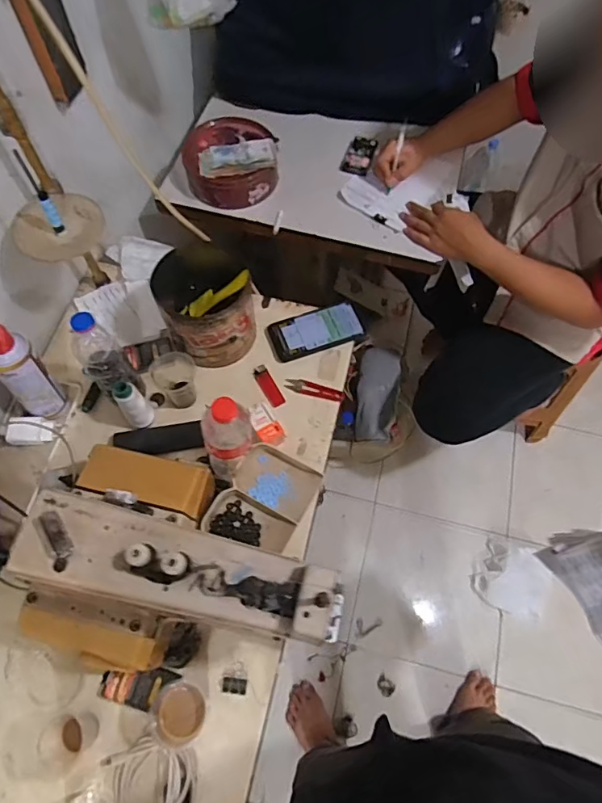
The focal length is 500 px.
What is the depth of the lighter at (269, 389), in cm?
88.0
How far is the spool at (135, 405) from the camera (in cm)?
79.4
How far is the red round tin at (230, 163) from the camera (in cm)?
103.8
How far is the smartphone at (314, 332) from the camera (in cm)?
92.6
